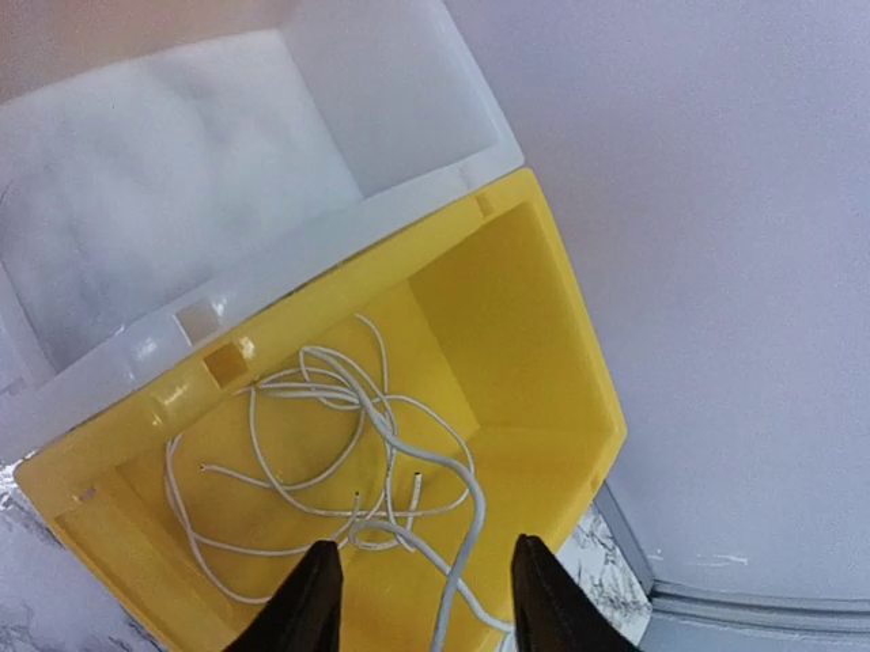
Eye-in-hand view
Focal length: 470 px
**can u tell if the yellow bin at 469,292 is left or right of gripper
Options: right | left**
right

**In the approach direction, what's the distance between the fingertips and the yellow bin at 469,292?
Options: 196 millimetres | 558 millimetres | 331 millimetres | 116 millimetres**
116 millimetres

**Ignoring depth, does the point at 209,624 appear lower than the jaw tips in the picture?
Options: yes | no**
yes

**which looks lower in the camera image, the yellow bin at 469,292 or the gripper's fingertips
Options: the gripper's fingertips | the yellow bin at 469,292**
the gripper's fingertips

